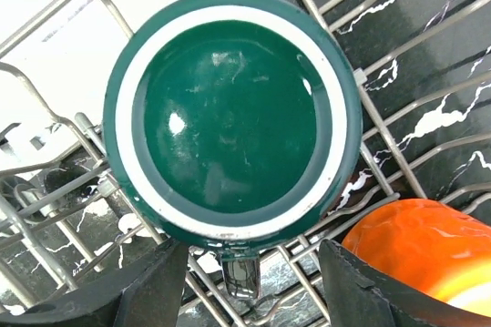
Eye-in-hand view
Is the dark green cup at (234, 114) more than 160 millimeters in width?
no

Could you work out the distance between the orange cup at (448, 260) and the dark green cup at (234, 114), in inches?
about 3.7 inches

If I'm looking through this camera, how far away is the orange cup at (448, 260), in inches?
about 5.1 inches

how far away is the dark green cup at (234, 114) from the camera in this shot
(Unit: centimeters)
about 11.1 centimeters

